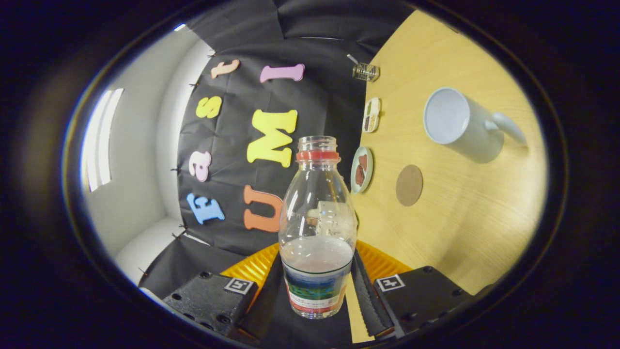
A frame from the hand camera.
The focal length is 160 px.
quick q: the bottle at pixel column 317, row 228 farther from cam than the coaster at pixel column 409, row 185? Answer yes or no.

no

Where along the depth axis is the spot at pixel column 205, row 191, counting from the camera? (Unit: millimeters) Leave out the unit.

987

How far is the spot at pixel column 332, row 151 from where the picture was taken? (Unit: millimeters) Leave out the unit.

107

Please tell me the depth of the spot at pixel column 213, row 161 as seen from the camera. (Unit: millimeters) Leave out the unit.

931

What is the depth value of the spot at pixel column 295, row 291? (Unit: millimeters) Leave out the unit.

100

